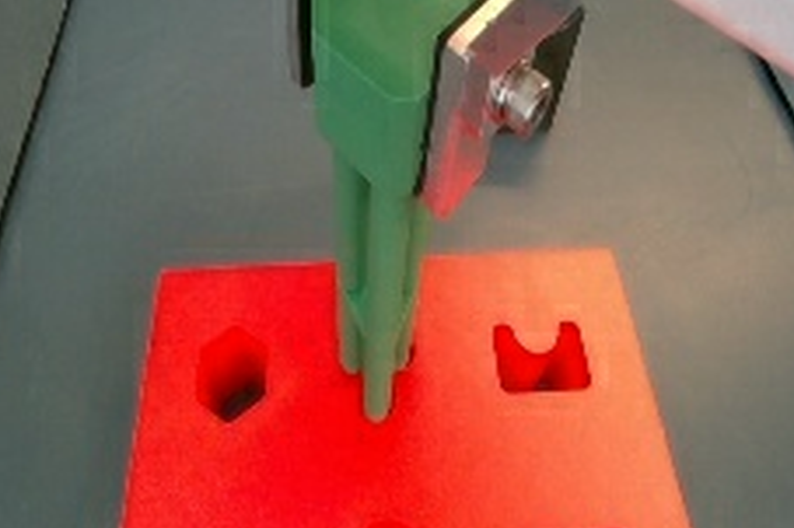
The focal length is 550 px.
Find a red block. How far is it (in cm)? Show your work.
Location: (533, 498)
Opposite edges: (134, 459), (669, 459)
Span in the image = 669 − 134 = 535 px
Physical span ≈ 22.6 cm
Distance = focal length × physical span ÷ span in the image = 550 × 22.6 ÷ 535 = 23.2 cm
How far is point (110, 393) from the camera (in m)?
0.299
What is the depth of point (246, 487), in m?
0.226
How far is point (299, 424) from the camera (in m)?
0.238
